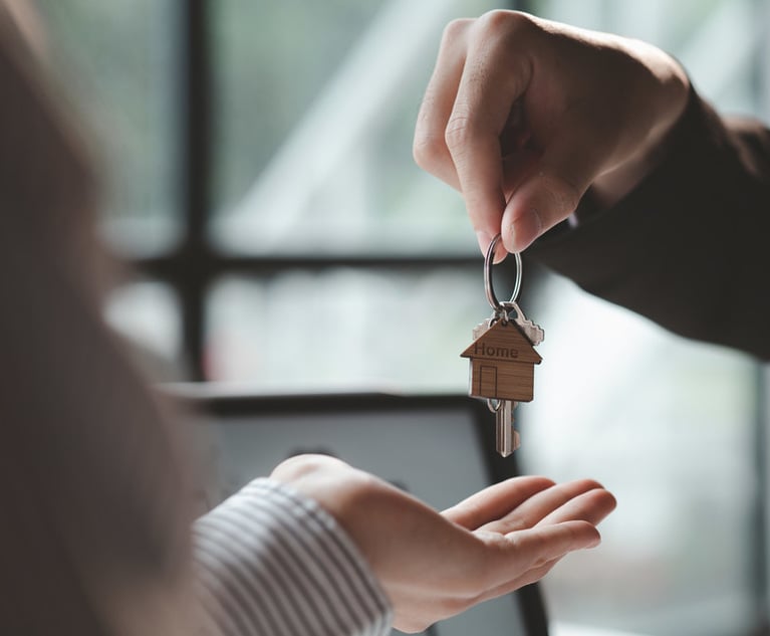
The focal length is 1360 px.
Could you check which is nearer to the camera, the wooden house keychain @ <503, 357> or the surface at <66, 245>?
the surface at <66, 245>
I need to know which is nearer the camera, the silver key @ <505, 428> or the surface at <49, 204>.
the surface at <49, 204>
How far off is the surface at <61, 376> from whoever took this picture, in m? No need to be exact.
0.40m
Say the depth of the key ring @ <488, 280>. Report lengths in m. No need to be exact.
0.60m
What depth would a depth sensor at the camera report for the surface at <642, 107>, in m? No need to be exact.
0.68m
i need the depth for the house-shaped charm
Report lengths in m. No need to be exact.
0.59m
